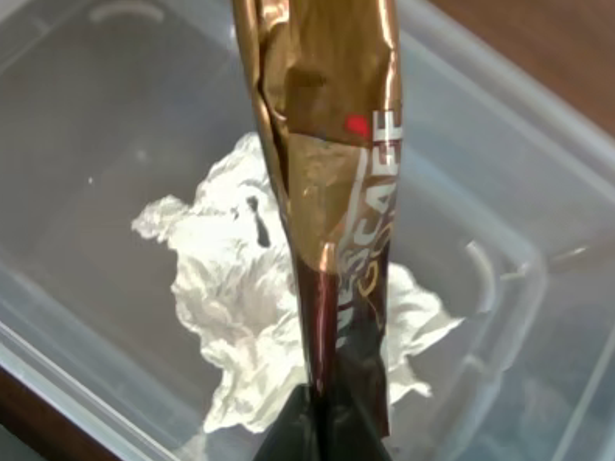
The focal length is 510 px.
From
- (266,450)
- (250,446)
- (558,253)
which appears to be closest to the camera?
(266,450)

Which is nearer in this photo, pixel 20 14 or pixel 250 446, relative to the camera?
pixel 250 446

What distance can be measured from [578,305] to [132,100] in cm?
25.0

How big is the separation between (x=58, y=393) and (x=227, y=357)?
82mm

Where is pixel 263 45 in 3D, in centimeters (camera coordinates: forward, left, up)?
(7.4, 0.6, 2.7)

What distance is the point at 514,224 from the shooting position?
275mm

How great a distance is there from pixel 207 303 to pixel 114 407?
0.064m

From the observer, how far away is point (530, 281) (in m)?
0.277

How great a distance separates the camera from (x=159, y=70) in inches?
11.38

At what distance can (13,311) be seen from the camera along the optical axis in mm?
244

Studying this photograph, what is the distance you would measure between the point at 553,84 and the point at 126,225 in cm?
28.5

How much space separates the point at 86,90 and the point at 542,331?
0.928ft

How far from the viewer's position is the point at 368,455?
0.065 metres

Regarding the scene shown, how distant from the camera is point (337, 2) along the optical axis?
0.231 ft

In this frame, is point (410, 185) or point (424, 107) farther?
point (410, 185)

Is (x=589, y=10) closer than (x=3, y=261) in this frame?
No

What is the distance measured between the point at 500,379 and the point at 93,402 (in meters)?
0.203

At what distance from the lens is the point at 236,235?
0.827 feet

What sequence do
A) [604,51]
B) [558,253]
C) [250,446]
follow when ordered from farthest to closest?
[604,51] → [558,253] → [250,446]

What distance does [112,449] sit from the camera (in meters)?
0.234

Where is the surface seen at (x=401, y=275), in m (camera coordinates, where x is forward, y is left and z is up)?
(0.262, -0.049, -0.024)

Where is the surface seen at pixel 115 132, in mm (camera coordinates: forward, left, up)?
(275, 103, 53)

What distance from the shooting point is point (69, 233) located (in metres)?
0.257
